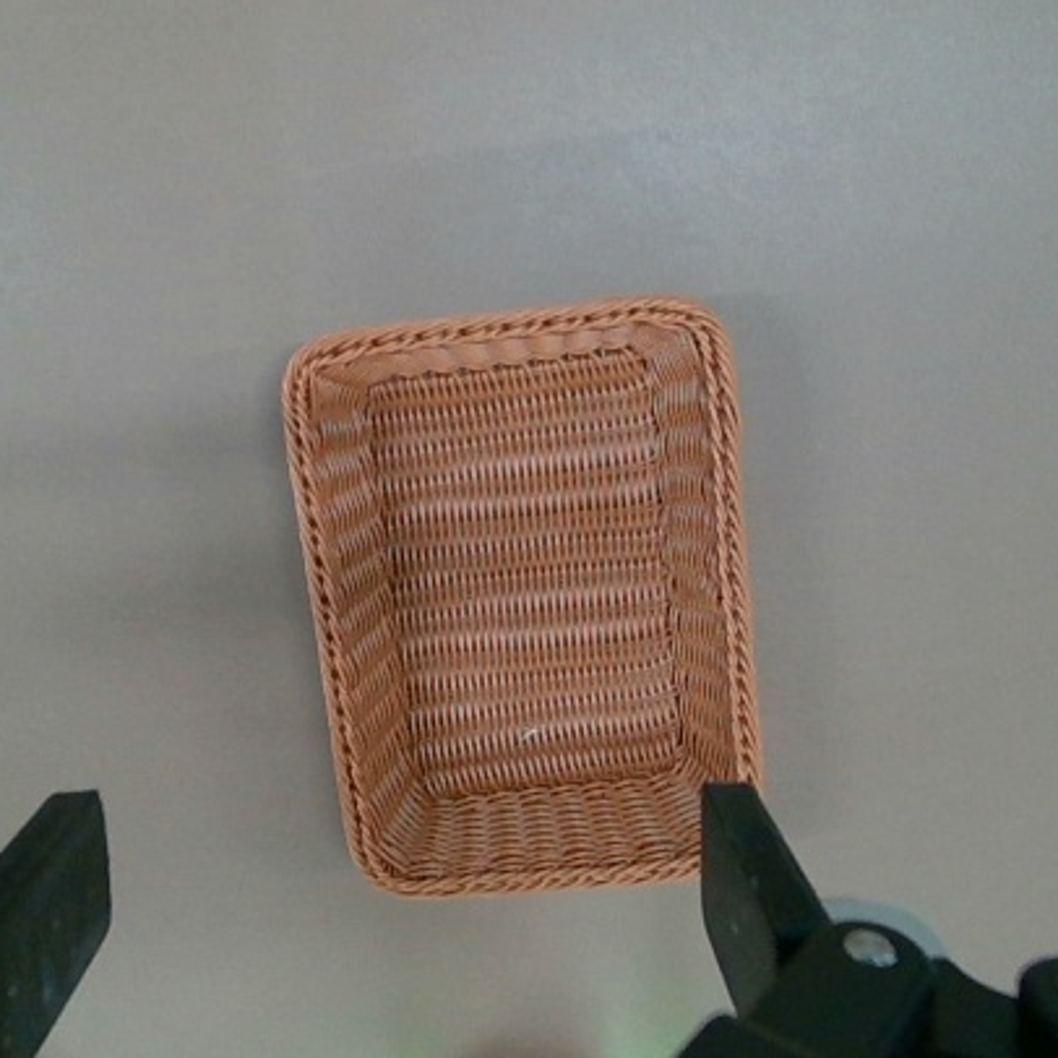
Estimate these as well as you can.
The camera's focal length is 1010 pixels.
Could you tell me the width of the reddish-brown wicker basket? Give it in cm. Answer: 24.0
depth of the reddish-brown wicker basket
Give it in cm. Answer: 61.0
